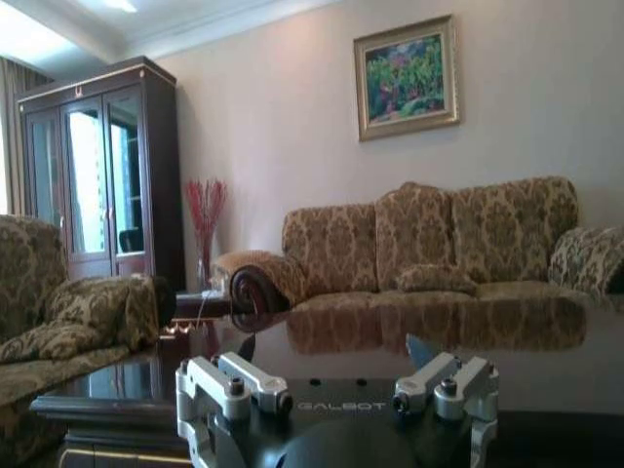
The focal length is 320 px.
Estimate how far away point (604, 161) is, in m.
2.229
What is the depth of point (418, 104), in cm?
256.6
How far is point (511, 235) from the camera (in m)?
2.068
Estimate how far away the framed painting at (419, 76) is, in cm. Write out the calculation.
Physical span ≈ 80.0 cm
Opposite edges: (356, 80), (457, 75)
Apparent span = sqrt((457 - 356)^2 + (80 - 75)^2) = 101 px
Depth = focal length * physical span / apparent span = 320 * 80.0 / 101 = 253.5 cm
